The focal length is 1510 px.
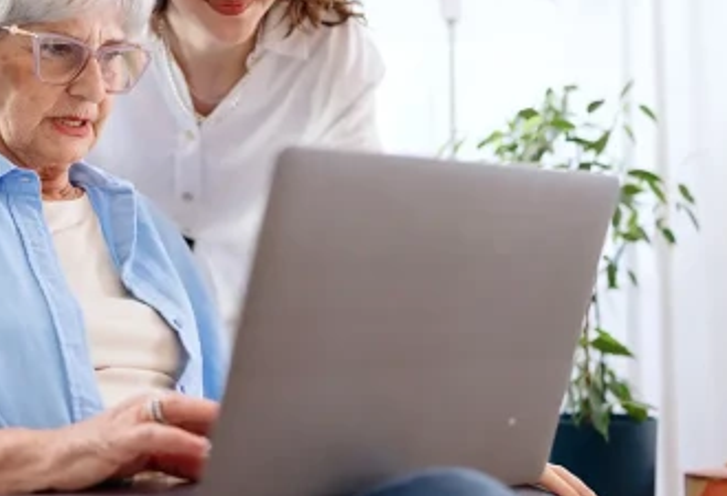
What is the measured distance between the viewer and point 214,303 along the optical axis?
5.22 ft

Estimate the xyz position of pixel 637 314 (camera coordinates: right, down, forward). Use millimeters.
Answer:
(456, 109, 2554)

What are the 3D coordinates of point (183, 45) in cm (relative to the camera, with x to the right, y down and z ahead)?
(-22, -25, 181)

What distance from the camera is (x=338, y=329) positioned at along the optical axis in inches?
38.1

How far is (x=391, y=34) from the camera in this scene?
2611 mm

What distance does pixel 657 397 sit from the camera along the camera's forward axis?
2528 millimetres

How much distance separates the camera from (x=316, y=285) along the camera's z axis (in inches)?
37.3

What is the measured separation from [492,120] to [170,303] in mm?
1391

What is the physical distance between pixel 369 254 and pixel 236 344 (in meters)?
0.11

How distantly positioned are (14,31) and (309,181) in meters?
0.58

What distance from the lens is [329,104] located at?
182 centimetres

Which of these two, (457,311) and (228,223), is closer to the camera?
(457,311)

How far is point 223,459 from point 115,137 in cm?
90

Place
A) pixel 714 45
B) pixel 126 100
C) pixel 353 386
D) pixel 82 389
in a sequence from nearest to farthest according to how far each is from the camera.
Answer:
pixel 353 386
pixel 82 389
pixel 126 100
pixel 714 45

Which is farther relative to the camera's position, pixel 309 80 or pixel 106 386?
pixel 309 80

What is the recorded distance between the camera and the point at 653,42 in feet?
8.18

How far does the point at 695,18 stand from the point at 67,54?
138 cm

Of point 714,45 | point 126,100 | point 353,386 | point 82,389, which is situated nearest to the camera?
point 353,386

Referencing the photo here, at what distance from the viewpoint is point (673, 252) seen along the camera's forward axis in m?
2.51

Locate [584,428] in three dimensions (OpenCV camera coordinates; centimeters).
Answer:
(31, 25, 212)

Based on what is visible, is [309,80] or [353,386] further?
[309,80]

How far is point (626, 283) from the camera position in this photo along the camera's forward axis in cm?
255

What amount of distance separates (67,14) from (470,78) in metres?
1.46
